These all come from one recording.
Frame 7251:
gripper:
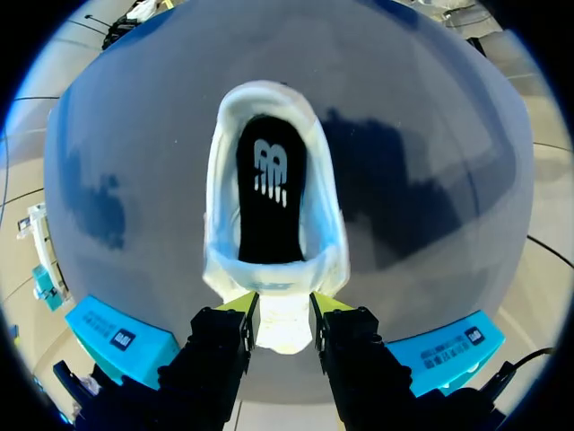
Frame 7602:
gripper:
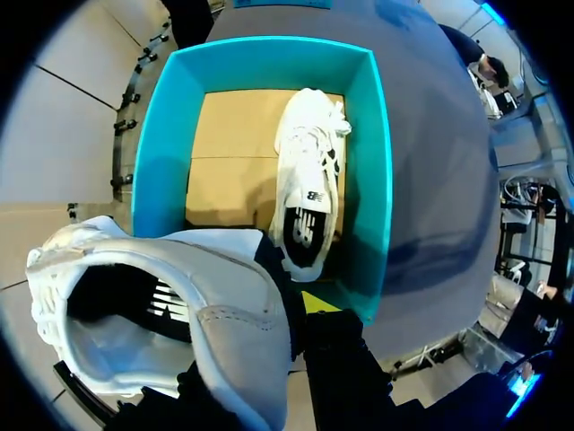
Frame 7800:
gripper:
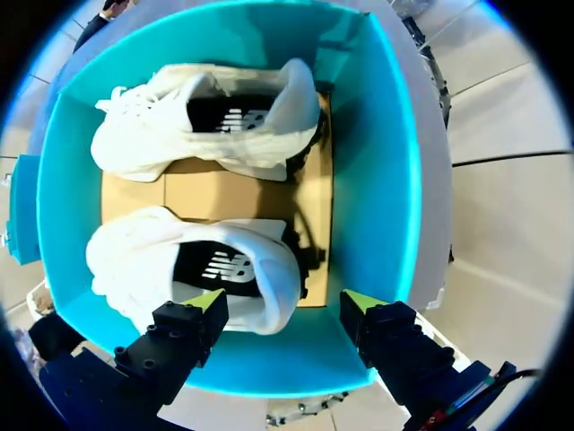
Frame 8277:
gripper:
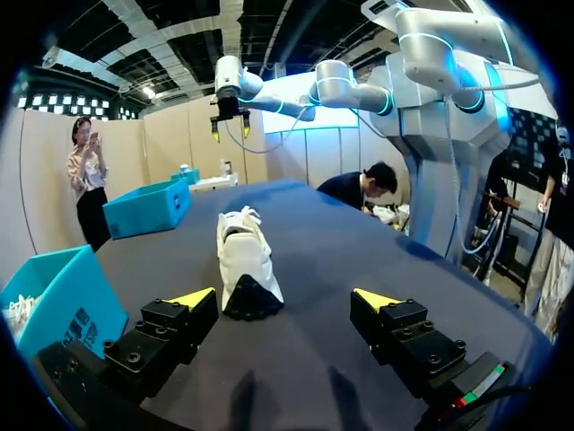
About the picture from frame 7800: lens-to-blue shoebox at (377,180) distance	4.7 inches
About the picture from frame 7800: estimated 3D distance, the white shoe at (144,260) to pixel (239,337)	4.5 inches
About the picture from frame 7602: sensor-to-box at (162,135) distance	8.2 inches
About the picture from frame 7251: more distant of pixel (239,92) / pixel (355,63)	pixel (355,63)
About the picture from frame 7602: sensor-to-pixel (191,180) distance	12.1 inches
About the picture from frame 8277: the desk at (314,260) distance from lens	14.7 inches
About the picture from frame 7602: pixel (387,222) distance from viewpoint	7.1 inches
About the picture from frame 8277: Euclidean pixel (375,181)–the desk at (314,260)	40.7 inches
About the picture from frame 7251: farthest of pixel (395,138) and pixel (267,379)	pixel (267,379)
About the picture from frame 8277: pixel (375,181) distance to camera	46.2 inches
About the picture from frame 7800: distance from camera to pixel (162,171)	7.8 inches
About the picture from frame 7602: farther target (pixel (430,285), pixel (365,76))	pixel (430,285)
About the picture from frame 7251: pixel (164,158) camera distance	7.9 inches
